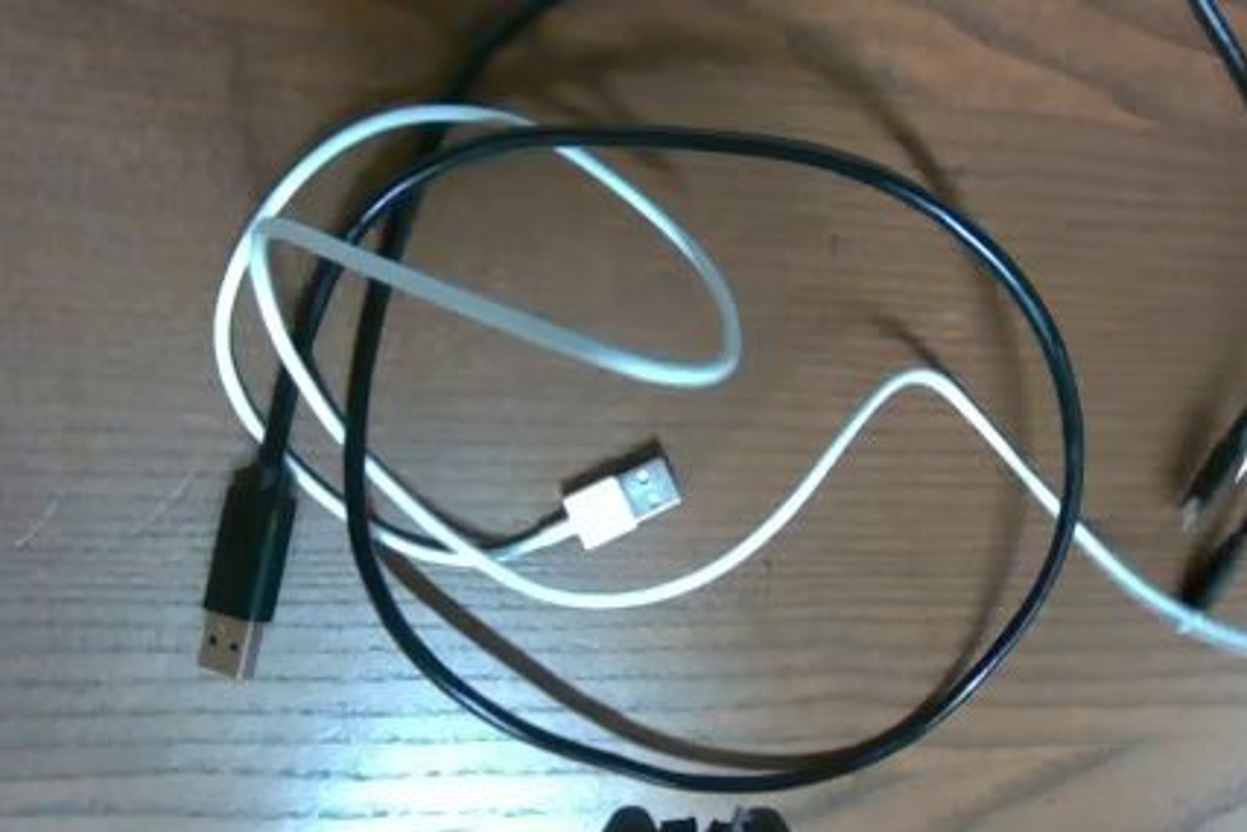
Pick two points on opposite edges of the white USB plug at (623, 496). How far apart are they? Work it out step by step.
Physical size ≈ 2.6 cm
Opposite edges: (573, 522), (670, 474)
Apparent size = sqrt((670 - 573)^2 + (522 - 474)^2) = 108 px
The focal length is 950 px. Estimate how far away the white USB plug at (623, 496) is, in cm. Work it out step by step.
Distance from the camera = focal length * physical size / apparent size = 950 * 2.6 / 108 = 22.9 cm
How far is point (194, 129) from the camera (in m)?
0.190
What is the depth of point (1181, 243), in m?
0.266
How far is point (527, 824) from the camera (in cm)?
24.1
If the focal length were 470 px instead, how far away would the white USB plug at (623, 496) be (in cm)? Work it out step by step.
Distance from the camera = focal length * physical size / apparent size = 470 * 2.6 / 108 = 11.3 cm
